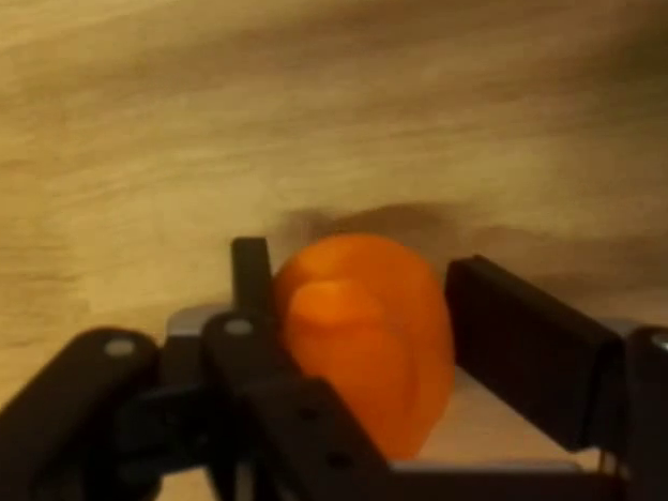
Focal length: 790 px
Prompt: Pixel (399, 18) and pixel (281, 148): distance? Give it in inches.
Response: Somewhere around 1.6 in.

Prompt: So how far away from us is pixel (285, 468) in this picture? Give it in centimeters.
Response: It's about 8.9 cm away.

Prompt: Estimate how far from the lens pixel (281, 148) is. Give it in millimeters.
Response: About 194 mm.

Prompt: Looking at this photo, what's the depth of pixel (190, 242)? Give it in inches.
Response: Around 8.1 in.

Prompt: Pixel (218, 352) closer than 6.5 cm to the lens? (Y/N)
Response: N

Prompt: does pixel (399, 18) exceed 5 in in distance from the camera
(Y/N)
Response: Y

